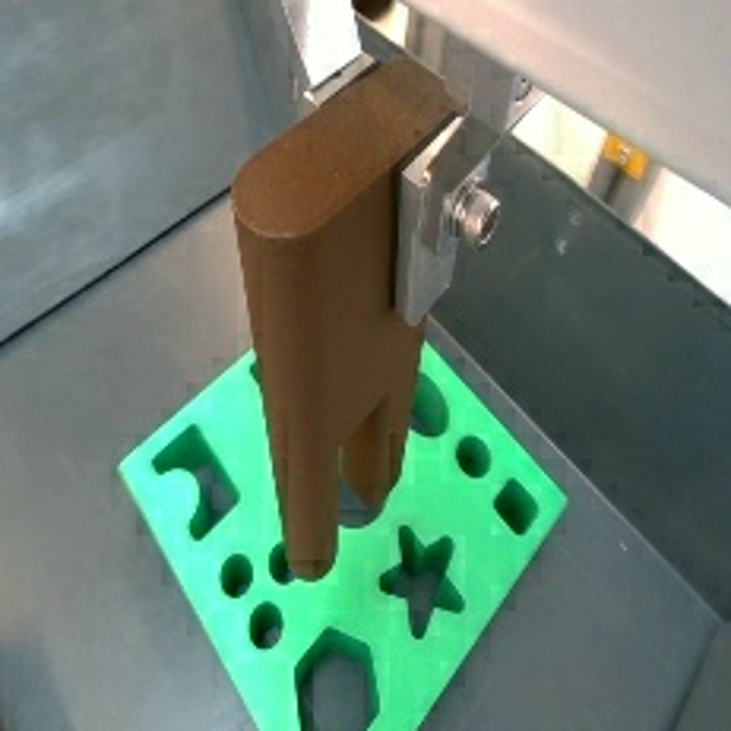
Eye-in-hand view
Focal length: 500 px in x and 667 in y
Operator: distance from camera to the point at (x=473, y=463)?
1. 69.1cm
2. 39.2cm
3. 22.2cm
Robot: 2
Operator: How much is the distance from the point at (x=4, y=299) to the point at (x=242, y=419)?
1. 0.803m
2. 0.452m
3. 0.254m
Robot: 3
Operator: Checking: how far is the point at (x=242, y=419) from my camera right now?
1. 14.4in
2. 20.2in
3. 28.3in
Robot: 1
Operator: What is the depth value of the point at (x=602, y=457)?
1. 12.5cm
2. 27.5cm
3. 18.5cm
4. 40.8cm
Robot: 4
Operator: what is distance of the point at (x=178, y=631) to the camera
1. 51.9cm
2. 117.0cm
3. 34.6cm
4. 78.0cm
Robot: 3
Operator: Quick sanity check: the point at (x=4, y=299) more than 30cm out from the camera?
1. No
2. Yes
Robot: 2
